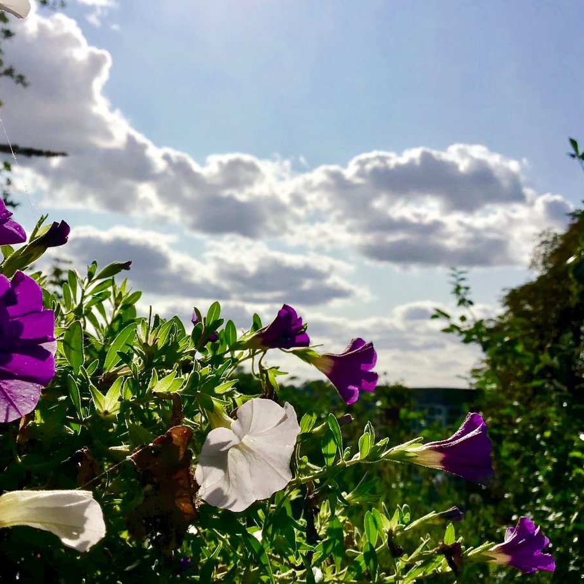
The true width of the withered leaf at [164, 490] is 1.9 centimeters.
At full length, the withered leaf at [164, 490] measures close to 4.6 centimeters.
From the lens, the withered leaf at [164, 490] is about 39.0 centimeters away.
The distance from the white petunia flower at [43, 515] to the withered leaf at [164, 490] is 5.4 centimeters.
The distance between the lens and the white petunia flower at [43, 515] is 35.5 centimeters.
